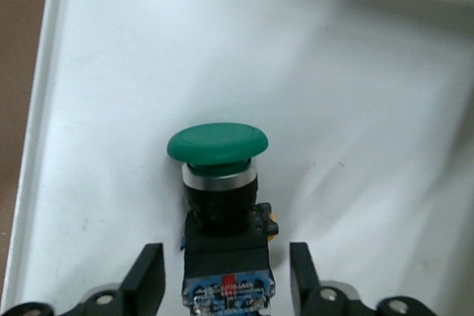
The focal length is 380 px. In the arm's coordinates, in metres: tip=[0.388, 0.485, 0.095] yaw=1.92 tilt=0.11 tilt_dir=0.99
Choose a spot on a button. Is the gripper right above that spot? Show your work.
Button: pixel (218, 208)
Going straight down, the gripper lands at: (225, 248)
Gap right in the image ≈ -0.003 m
Gap up in the image ≈ 0.016 m
Image right, in the arm's axes = (cos(yaw), sin(yaw)) = (cos(1.92), sin(1.92)) = (-0.342, 0.940)
Image up, in the arm's axes = (-sin(yaw), cos(yaw)) = (-0.940, -0.342)
Move = gap right · image right + gap up · image up = -0.003 · (-0.342, 0.940) + 0.016 · (-0.940, -0.342) = (-0.014, -0.008) m
Goal = tip + move = (0.388, 0.485) + (-0.014, -0.008) = (0.374, 0.477) m
Length of the move = √((-0.014)² + (-0.008)²) = 0.016 m
Lined up (within 0.02 m)? 0.016 < 0.02, so yes
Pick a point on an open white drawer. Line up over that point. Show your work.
Open white drawer: pixel (44, 122)
Going straight down, the gripper lands at: (225, 248)
Gap right in the image ≈ -0.101 m
Gap up in the image ≈ 0.048 m
Image right, in the arm's axes = (cos(yaw), sin(yaw)) = (cos(1.92), sin(1.92)) = (-0.342, 0.940)
Image up, in the arm's axes = (-sin(yaw), cos(yaw)) = (-0.940, -0.342)
Move = gap right · image right + gap up · image up = -0.101 · (-0.342, 0.940) + 0.048 · (-0.940, -0.342) = (-0.011, -0.111) m
Goal = tip + move = (0.388, 0.485) + (-0.011, -0.111) = (0.377, 0.374) m
Length of the move = √((-0.011)² + (-0.111)²) = 0.112 m
Lined up to begin with (within 0.02 m)? 0.112 ≥ 0.02, so no
